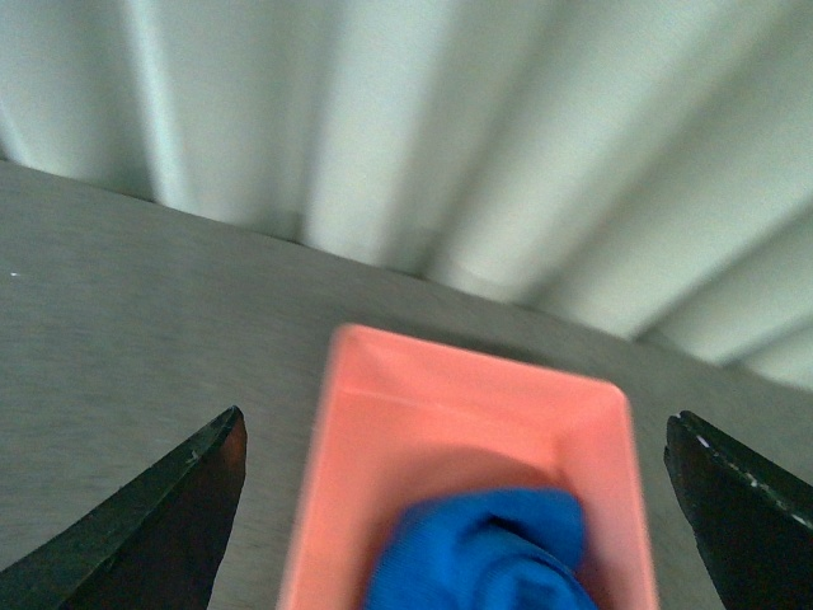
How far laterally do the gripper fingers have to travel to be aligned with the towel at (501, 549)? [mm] Right: 57 millimeters
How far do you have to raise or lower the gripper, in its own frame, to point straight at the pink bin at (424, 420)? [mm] Down: 254 millimeters
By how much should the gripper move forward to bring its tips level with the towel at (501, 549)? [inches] 5.6 inches
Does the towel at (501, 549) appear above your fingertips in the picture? No
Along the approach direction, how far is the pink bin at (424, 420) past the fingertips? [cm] 28.2 centimeters
